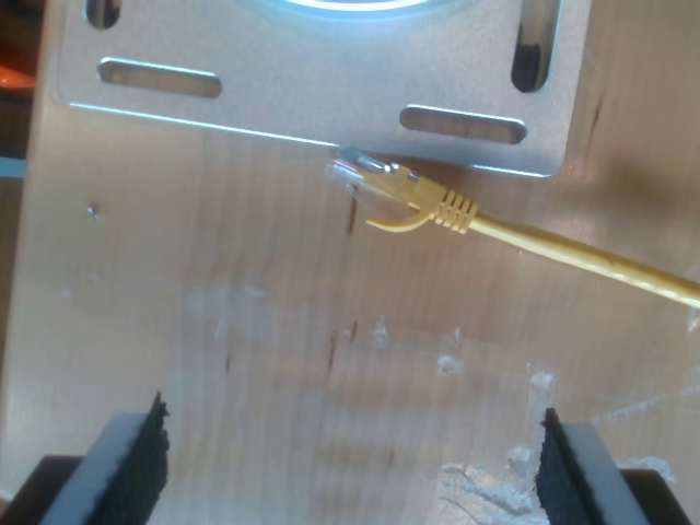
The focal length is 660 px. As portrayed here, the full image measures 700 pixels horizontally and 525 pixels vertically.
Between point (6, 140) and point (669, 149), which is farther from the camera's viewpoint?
point (6, 140)

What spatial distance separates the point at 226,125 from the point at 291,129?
0.02m

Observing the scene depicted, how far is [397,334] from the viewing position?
17.4 centimetres

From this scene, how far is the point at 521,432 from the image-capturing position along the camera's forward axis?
176mm

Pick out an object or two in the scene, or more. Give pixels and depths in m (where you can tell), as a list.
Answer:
- yellow cable [569,249]
- silver slotted plate [329,89]: 0.163 m

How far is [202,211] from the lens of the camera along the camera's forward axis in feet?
0.57

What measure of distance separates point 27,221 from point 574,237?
0.463 feet

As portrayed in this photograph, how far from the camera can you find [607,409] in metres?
0.17

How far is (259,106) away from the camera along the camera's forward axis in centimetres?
16.3

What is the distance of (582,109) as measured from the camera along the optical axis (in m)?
0.17

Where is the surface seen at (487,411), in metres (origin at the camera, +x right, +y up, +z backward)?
(0.034, -0.040, -0.176)

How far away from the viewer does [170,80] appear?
0.16m

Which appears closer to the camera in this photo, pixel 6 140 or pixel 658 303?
pixel 658 303

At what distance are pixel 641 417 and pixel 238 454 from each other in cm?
10.6

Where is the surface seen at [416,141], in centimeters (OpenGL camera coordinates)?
(1.4, 2.9, -16.4)

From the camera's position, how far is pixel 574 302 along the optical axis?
0.17m

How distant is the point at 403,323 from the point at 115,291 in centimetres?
7.6

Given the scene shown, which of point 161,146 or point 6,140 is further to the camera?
point 6,140
